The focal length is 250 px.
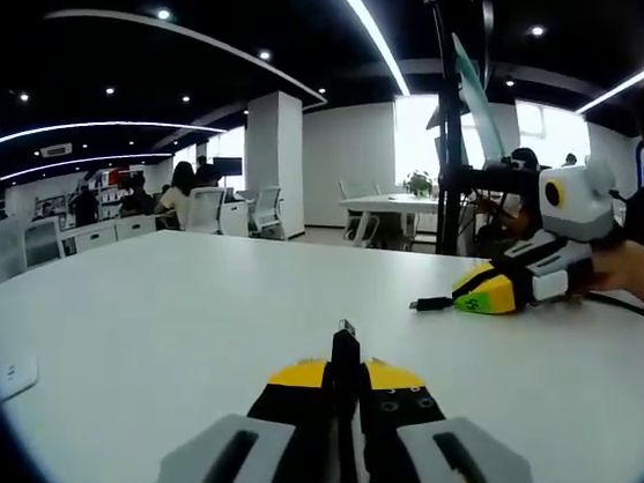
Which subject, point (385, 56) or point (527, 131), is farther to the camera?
point (527, 131)

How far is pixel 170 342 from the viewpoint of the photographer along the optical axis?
148mm

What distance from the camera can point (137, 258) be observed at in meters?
0.382

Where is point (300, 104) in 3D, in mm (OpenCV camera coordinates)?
(-454, -2562, 4051)

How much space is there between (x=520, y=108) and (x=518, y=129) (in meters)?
0.468

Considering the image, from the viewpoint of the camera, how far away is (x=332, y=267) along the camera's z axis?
311mm

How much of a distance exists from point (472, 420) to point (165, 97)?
17.194 ft

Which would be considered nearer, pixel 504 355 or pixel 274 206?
pixel 504 355

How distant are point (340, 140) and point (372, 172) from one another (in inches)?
38.40

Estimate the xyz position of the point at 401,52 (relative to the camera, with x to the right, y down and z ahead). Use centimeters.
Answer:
(105.3, -267.0, 252.4)

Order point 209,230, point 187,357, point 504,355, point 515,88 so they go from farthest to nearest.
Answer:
point 515,88
point 209,230
point 187,357
point 504,355

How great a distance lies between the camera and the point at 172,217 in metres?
1.864

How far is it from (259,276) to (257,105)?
441.0 cm

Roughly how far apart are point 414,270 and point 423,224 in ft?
13.029

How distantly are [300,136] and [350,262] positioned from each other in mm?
4311

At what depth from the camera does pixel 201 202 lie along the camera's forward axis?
1821 millimetres

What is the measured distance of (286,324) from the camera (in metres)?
0.182

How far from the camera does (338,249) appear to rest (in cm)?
40.1

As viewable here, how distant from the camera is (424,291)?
223 mm

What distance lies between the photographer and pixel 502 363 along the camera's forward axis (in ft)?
0.348

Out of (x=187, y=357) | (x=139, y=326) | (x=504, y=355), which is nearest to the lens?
(x=504, y=355)

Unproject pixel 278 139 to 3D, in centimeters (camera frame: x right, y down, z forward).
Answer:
(-73.5, -165.7, 368.3)

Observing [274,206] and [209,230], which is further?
[274,206]
